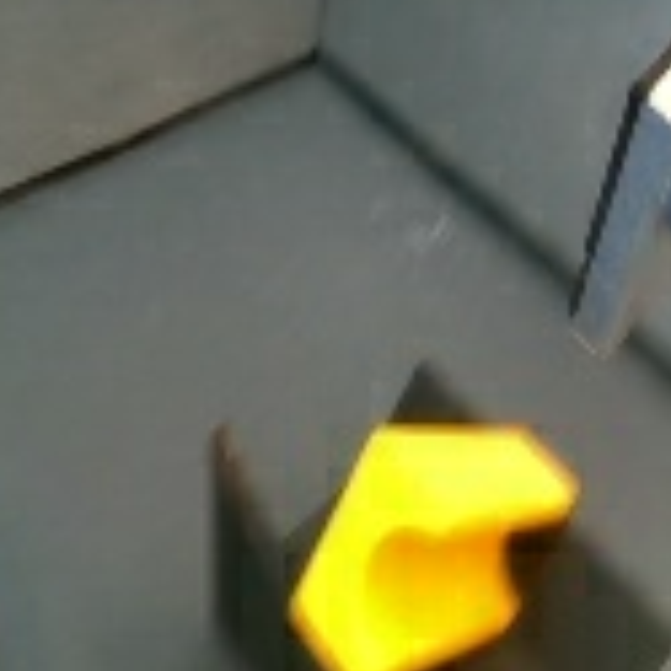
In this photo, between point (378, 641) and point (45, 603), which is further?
point (45, 603)

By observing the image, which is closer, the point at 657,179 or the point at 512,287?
the point at 657,179

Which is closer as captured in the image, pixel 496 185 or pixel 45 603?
pixel 45 603

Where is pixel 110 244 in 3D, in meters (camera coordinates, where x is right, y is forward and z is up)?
(-0.111, 0.417, 0.034)

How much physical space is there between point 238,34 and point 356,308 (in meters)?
0.164

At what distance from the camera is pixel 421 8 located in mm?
492

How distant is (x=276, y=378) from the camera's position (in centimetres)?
37.8

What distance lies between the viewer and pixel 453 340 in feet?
1.321

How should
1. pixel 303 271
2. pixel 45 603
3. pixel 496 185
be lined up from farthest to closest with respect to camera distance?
pixel 496 185 → pixel 303 271 → pixel 45 603

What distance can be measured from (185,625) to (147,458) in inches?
2.39

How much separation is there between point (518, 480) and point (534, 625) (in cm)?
5.9

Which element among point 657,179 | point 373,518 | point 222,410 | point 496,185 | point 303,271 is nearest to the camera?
point 657,179

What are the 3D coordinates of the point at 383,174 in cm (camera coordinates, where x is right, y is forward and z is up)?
(2.8, 47.2, 6.9)

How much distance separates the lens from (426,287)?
42.2 centimetres

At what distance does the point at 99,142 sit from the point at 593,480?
27.8 cm

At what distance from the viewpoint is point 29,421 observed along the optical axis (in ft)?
1.152

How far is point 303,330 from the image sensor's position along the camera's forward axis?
1.300ft

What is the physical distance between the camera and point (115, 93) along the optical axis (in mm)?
450

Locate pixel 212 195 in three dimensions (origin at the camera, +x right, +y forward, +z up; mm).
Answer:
(-65, 446, 56)

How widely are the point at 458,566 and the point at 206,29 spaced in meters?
0.295

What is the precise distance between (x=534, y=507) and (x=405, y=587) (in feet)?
0.154

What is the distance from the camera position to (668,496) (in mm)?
361

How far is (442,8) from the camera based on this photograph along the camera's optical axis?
1.594ft
